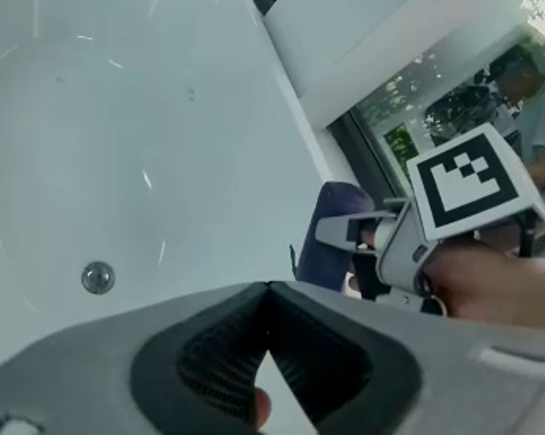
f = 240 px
**How far away does the spot at [467, 175] sit from the point where this was shot in millimetres? Roughly is fine. Just the number.**
118

**Is the spot at [316, 336] less than 60 mm away from where the picture was taken? Reply YES or NO.**
NO

**Please tell me the depth of the spot at [117, 325] as seen from the camera. I need it in millimetres. Roughly is fine. Just the number.**
70

**What's the depth to the spot at [427, 38] in millimetres? Roughly is fine. Just the number.**
314

**How far does the spot at [316, 159] lie from the point of view of this shot in millimetres? Roughly is fine. Just the number.**
332

